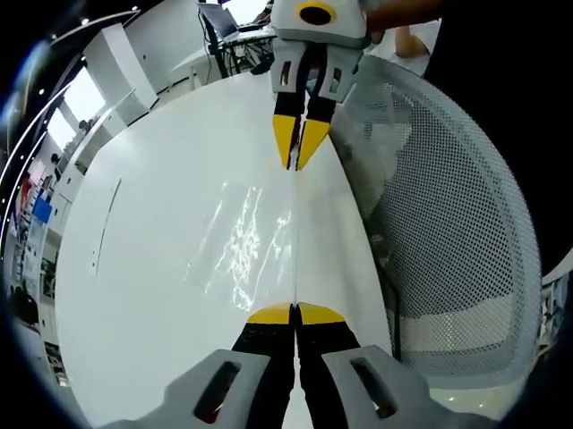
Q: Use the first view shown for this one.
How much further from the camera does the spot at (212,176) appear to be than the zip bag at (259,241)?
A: Approximately 70 millimetres
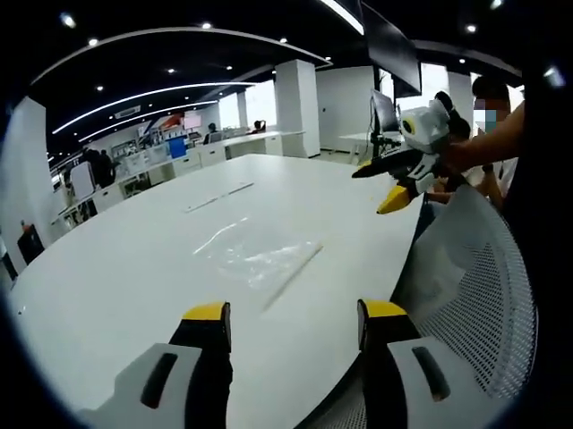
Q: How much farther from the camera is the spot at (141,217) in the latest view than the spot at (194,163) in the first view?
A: 207 millimetres
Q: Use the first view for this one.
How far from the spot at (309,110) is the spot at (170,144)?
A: Approximately 432 millimetres
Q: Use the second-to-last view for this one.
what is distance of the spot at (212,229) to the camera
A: Approximately 264 millimetres
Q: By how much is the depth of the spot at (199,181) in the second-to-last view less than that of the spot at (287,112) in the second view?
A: 3913 millimetres
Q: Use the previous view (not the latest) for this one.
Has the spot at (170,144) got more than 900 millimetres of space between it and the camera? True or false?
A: False
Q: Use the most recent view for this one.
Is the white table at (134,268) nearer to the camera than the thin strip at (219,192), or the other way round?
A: The white table
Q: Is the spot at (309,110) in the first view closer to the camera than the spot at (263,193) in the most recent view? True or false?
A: True
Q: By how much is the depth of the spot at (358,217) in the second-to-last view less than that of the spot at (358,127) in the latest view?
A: 4173 millimetres
